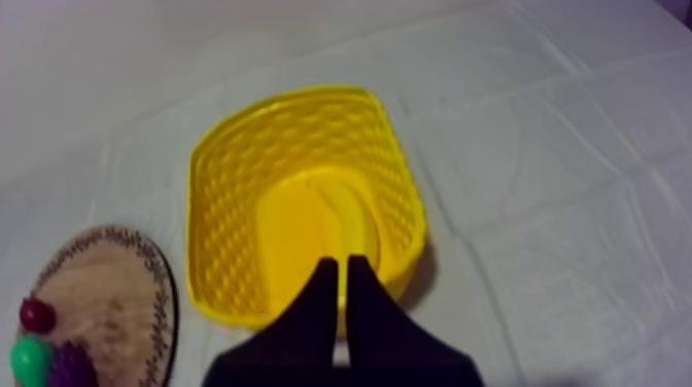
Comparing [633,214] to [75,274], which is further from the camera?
[75,274]

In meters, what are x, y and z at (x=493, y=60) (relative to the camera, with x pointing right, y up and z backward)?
(0.184, 0.183, -0.498)

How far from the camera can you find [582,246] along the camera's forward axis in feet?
1.093

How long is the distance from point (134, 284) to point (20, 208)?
403 mm

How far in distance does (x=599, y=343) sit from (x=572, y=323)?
0.032 meters

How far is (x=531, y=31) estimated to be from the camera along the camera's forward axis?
522 millimetres

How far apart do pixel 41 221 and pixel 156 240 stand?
28.6 centimetres

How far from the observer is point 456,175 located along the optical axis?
40.5 centimetres

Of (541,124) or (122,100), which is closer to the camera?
(541,124)

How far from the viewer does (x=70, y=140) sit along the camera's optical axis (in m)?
0.581

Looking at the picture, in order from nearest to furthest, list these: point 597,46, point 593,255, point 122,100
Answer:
point 593,255
point 597,46
point 122,100

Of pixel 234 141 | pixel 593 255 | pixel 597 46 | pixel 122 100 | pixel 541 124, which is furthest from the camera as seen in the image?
pixel 122 100

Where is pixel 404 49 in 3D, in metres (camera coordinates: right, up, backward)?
(0.066, 0.206, -0.541)

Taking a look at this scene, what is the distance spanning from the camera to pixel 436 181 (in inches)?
15.98

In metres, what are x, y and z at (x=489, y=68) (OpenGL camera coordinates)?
(0.174, 0.167, -0.490)

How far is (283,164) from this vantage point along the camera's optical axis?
427mm

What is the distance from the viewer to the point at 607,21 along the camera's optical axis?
0.515 m

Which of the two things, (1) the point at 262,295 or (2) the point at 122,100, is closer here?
(1) the point at 262,295

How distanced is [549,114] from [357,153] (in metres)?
0.233

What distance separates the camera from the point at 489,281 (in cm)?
33.6

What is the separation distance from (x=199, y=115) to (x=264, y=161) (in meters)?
0.206

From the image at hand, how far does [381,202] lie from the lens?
1.286 feet

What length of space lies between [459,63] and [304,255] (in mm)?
325
